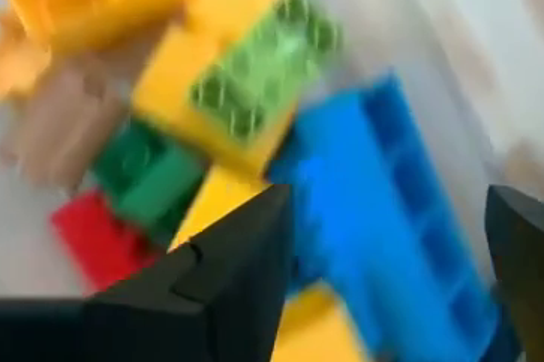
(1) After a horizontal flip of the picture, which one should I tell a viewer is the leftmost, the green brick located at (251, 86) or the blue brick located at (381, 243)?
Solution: the blue brick
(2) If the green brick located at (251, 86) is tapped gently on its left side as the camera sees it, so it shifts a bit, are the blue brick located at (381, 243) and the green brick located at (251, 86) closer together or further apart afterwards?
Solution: closer together
